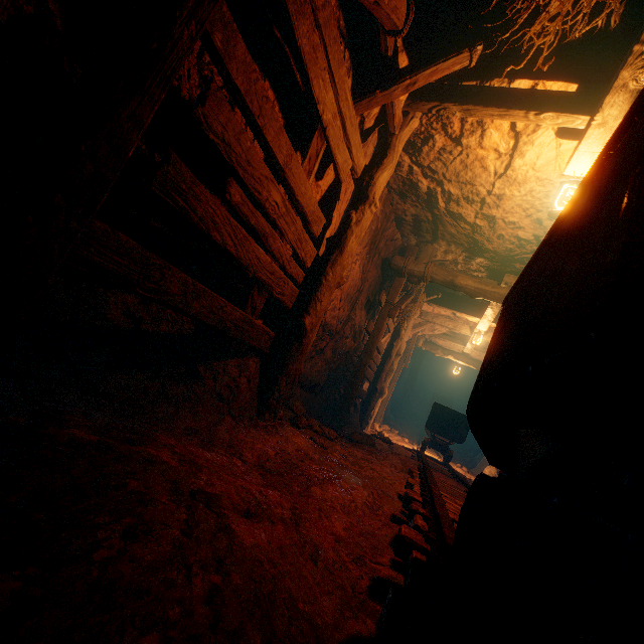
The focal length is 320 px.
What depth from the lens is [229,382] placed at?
308 cm

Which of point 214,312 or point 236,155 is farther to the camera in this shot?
point 214,312

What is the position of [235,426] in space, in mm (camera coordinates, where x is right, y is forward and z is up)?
(-794, 2971, -961)

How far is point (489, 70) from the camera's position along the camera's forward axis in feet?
10.6

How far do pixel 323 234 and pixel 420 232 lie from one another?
3719mm

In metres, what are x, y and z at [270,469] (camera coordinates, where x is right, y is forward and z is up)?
(-0.43, 2.65, -1.21)

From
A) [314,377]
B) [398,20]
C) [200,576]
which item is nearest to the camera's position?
[200,576]

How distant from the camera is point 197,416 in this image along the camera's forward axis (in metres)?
2.76

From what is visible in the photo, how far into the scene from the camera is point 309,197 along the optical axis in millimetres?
3049

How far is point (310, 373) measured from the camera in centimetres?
602

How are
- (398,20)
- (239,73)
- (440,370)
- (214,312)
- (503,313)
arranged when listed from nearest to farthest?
(503,313) < (239,73) < (214,312) < (398,20) < (440,370)

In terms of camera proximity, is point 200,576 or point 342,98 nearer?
point 200,576

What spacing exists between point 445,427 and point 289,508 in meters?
7.73

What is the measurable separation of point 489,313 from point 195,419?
7.55 metres

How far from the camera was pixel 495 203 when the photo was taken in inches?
198

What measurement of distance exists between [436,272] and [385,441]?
4048 millimetres

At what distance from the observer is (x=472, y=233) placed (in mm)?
5980

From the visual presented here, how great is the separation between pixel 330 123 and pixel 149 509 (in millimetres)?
3131

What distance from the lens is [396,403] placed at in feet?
61.8

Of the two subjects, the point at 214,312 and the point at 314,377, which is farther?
the point at 314,377

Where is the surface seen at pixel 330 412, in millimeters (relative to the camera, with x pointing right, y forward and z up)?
(221, 8305, -2323)

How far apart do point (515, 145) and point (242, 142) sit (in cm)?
376

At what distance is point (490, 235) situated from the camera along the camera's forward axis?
5719 millimetres
